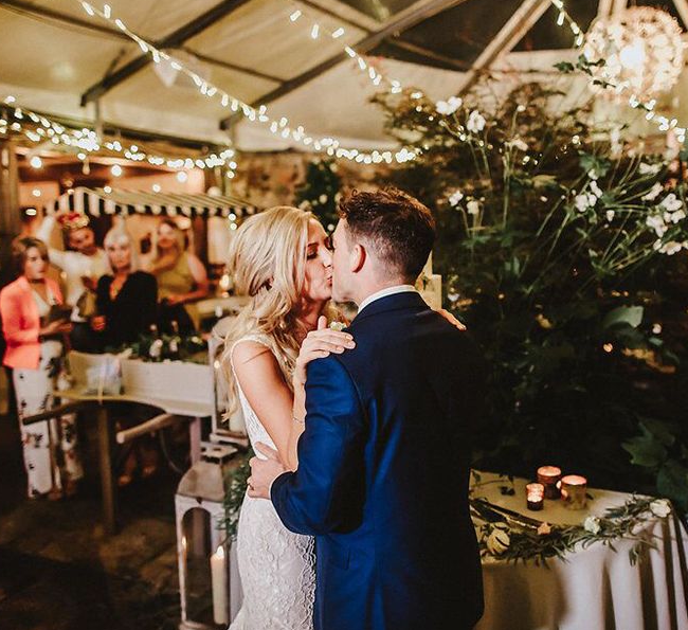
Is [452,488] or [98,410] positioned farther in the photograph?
[98,410]

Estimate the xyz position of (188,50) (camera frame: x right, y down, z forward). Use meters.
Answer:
(-1.38, -2.35, 5.67)

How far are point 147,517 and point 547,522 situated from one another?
2.79 metres

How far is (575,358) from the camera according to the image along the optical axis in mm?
2611

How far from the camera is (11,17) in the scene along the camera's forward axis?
14.9ft

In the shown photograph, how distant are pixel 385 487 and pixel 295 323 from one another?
769mm

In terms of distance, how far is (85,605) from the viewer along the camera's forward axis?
10.3ft

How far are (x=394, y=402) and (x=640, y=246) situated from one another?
2.39 meters

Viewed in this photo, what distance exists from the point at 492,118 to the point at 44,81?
3.95m

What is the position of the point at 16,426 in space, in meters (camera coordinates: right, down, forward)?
(-3.07, 1.04, 5.98)

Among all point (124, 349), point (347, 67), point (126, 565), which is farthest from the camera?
point (347, 67)

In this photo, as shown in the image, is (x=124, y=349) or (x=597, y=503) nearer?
(x=597, y=503)

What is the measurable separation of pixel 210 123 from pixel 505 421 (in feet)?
19.3

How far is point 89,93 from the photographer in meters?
5.96

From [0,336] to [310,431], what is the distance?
211 inches

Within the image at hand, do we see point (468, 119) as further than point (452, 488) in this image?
Yes

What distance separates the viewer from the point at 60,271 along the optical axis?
5.09m

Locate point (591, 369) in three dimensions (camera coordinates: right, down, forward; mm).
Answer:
(1138, 249, 2967)

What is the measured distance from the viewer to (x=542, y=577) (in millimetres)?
1884

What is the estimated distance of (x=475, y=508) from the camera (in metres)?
2.14

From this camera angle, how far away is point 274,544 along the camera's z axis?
5.70 feet

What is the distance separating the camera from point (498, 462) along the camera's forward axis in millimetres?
2743

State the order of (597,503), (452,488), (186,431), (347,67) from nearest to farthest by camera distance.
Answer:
1. (452,488)
2. (597,503)
3. (186,431)
4. (347,67)
